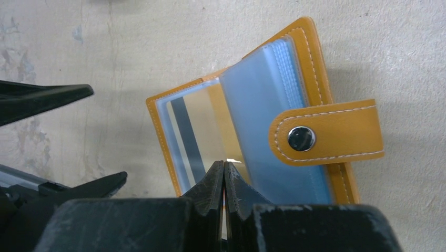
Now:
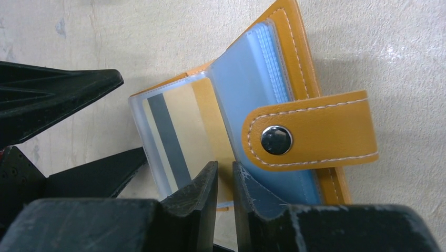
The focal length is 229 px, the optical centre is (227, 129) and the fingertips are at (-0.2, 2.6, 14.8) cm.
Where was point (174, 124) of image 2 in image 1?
[192, 125]
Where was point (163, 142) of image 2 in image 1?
[184, 141]
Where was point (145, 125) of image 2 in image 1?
[168, 125]
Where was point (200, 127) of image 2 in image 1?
[215, 129]
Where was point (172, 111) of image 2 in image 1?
[191, 113]
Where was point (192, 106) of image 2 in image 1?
[208, 109]
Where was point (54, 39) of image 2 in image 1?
[71, 44]
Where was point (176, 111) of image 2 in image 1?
[195, 113]
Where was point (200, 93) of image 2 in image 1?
[214, 97]
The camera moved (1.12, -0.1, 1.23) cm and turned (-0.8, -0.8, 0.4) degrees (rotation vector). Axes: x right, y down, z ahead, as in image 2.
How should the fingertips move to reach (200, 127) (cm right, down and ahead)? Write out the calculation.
In image 1: (215, 129)
Lens distortion: small
Corrected for the turn = (215, 129) rotated by (0.8, 0.8, -0.4) degrees = (218, 126)
Shift in x = 218 - 200 = 18 px
Pixels from centre = 218 - 227 = -9 px
Depth = (focal length * move right - pixels from centre * move ahead) / shift = (229 * 1.12 - (-9) * 1.23) / 18 = (256.48 - (-11.07)) / 18 = 267.55 / 18 = 14.9 cm
Right of the camera = (x - centre x) * depth / focal length = (200 - 227) * 14.9 / 229 = -1.8 cm
Down from the camera = (y - centre y) * depth / focal length = (127 - 129) * 14.9 / 229 = -0.1 cm
From the fingertips = (right, down, depth) - fingertips = (-1.8, -0.1, 14.9) - (-0.2, 2.6, 14.8) = (-1.6, -2.7, 0.1) cm
Would the fingertips close on that exact spot? no
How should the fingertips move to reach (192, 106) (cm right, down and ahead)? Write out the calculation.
In image 1: (208, 109)
Lens distortion: small
Corrected for the turn = (208, 109) rotated by (0.8, 0.8, -0.4) degrees = (211, 106)
Shift in x = 211 - 192 = 19 px
Pixels from centre = 211 - 227 = -16 px
Depth = (focal length * move right - pixels from centre * move ahead) / shift = (229 * 1.12 - (-16) * 1.23) / 19 = (256.48 - (-19.68)) / 19 = 276.16 / 19 = 14.5 cm
Right of the camera = (x - centre x) * depth / focal length = (192 - 227) * 14.5 / 229 = -2.2 cm
Down from the camera = (y - centre y) * depth / focal length = (106 - 129) * 14.5 / 229 = -1.5 cm
From the fingertips = (right, down, depth) - fingertips = (-2.2, -1.5, 14.5) - (-0.2, 2.6, 14.8) = (-2.0, -4.1, -0.3) cm
Would the fingertips close on that exact spot? no
